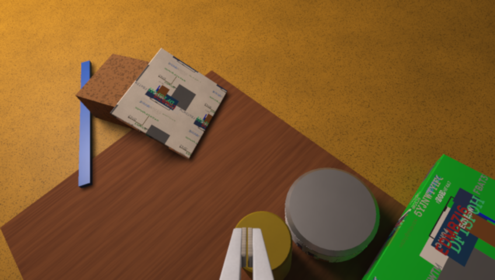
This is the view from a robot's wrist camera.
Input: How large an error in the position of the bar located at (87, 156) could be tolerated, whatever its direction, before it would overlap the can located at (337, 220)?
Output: 9.1 inches
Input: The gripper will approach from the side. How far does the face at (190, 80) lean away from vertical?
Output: 57 deg
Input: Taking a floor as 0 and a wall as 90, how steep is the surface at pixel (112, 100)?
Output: 0 deg
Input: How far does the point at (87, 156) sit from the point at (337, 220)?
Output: 12.0 inches
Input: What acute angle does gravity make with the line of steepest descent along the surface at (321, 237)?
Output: 90 deg
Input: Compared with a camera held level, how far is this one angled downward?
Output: 57 deg
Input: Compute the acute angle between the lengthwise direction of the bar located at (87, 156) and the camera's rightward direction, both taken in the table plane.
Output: 73 deg
